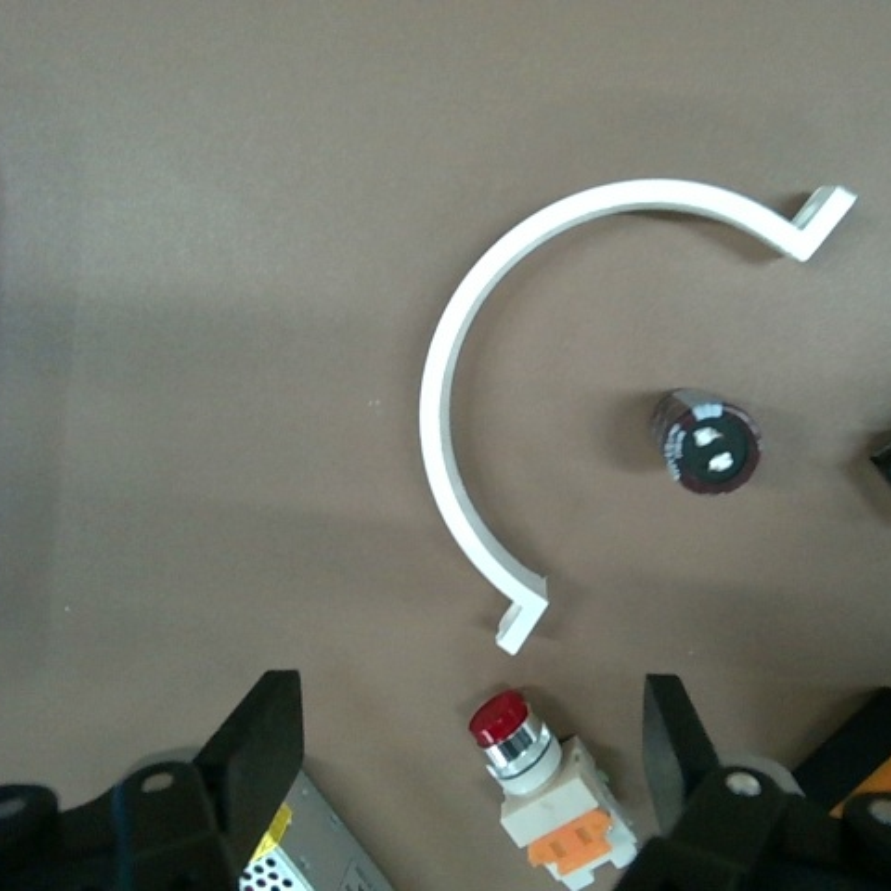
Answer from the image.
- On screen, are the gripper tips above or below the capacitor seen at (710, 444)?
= below
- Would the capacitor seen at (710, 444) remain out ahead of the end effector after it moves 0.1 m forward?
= no
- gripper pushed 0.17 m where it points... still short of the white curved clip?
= no
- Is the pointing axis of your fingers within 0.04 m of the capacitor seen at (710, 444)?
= no
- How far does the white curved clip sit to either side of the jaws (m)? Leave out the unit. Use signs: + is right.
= 0.101
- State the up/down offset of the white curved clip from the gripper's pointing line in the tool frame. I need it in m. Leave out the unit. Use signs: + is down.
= -0.126
